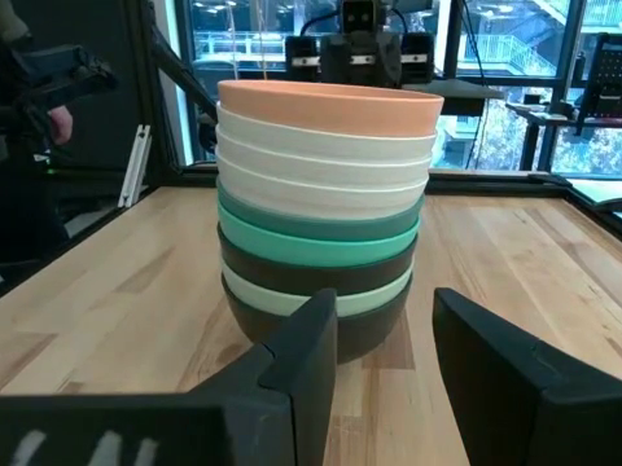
Query: How far is the point at (391, 101) from me, looking through this camera, in cm? Reply in plain English.
Result: Depth: 22.0 cm.
Query: Find the depth of the point at (182, 93). Measure in cm. Reply in plain English.
Result: It's 78.3 cm away.
Query: Which is at less depth: the point at (402, 293) or the point at (327, 372)? Reply in plain English.
Result: Should be the point at (327, 372).
Query: Is the separation between the point at (223, 83) and the camera under 16 cm? Answer yes or no.
Result: No.
Query: Where along the depth axis is the point at (122, 146), counting from the camera, in cm? Reply in plain English.
Result: Around 90.6 cm.
Query: how far apart the point at (122, 146) and the point at (391, 101)
Measure in cm. Reply in plain English.
Result: Best guess: 81.6 cm.
Query: Depth of the point at (486, 40) from the viewer, in cm? Reply in plain English.
Result: I'd estimate 346.8 cm.
